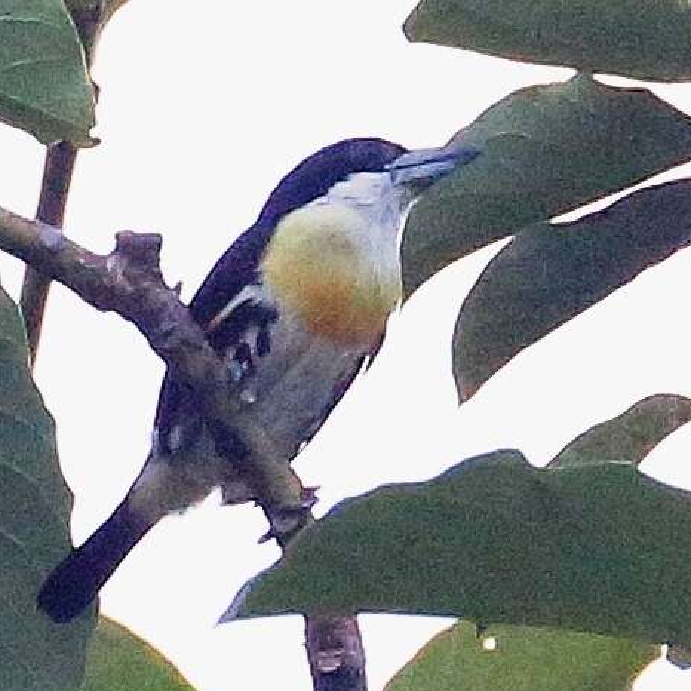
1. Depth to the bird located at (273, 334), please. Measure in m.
0.719 meters or so.
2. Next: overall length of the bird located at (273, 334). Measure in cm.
Roughly 15.5 centimeters.
